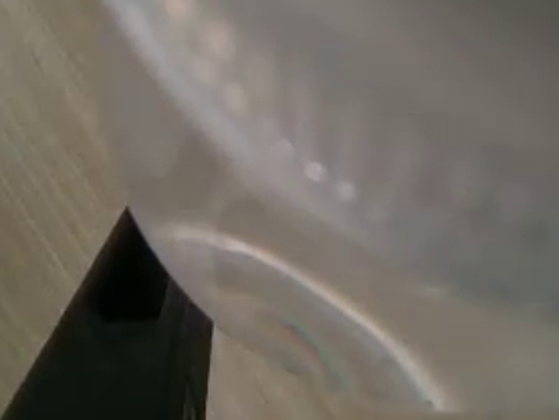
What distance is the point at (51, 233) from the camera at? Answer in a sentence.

From the viewpoint of this photo, the point at (51, 233) is 0.372 meters away.

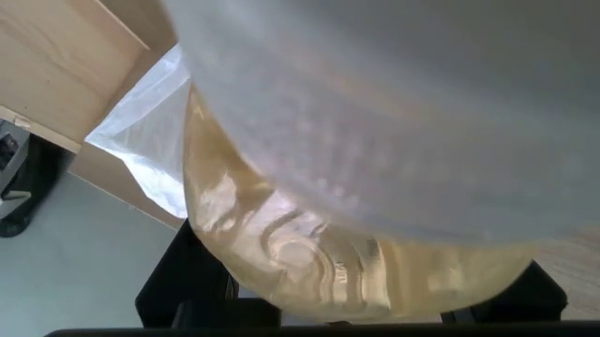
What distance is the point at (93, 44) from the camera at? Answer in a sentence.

From the viewpoint of this photo, the point at (93, 44) is 0.654 meters away.

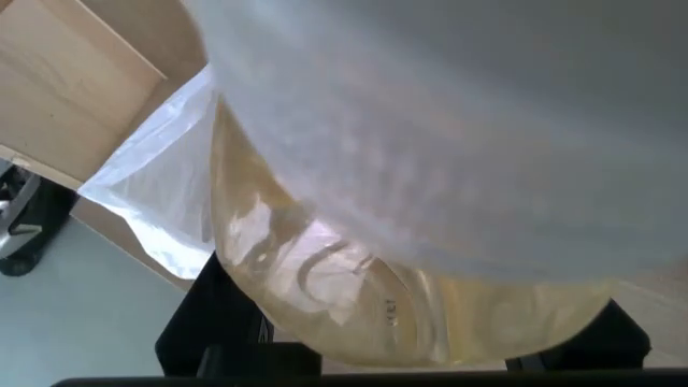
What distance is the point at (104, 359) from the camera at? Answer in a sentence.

From the viewpoint of this photo, the point at (104, 359) is 1.236 meters away.

